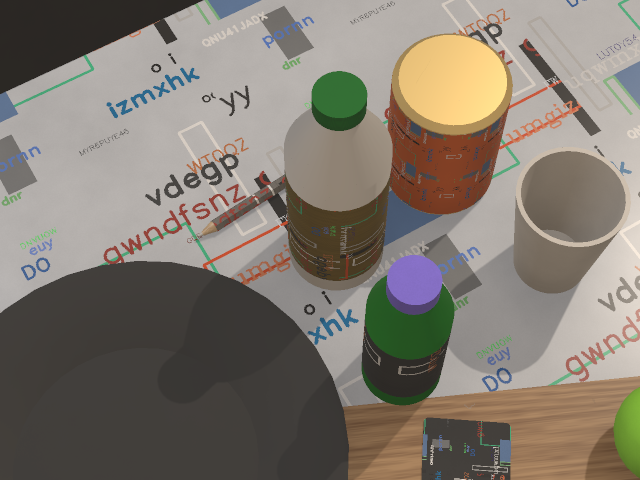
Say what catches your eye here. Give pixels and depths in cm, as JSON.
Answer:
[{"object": "cup", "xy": [568, 212], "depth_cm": 81.9}]

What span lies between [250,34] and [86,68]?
0.395 ft

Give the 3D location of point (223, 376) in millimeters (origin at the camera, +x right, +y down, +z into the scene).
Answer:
(-61, 86, 792)

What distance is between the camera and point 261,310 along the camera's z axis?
79.9 centimetres

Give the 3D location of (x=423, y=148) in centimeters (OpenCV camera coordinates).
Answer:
(6.4, -5.6, 77.6)

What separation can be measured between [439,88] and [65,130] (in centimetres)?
27.6

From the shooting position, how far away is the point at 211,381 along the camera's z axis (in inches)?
31.14

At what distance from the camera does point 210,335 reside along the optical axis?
0.800m

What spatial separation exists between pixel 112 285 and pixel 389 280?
213mm

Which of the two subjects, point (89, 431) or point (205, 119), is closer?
point (89, 431)

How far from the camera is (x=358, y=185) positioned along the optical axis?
70.8 centimetres

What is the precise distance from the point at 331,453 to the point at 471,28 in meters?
0.341

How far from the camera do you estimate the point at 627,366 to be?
80.0 centimetres

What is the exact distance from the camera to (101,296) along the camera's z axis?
807mm

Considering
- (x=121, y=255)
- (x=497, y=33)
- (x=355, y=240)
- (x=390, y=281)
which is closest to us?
(x=390, y=281)

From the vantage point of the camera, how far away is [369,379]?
2.553 ft

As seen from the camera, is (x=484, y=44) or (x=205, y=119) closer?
(x=484, y=44)

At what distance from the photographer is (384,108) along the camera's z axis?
2.913 ft
